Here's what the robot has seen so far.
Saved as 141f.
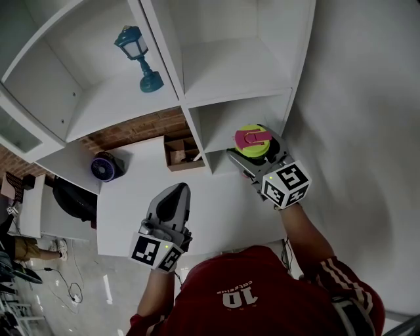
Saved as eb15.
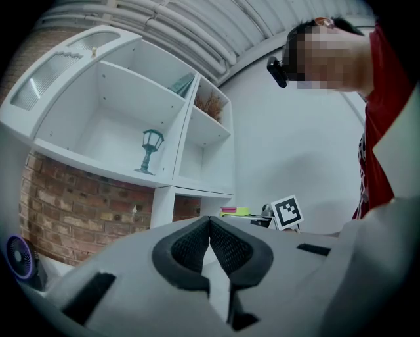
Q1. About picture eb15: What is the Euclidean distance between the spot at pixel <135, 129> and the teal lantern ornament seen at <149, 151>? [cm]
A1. 22.9

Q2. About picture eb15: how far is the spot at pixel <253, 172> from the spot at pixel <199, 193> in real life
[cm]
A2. 43.2

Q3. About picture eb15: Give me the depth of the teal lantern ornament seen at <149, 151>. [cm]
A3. 31.5

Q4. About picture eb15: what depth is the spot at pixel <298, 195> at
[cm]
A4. 39.0

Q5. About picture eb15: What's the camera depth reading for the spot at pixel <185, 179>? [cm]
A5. 29.3

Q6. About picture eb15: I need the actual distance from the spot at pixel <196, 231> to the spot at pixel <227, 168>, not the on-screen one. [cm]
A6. 43.0

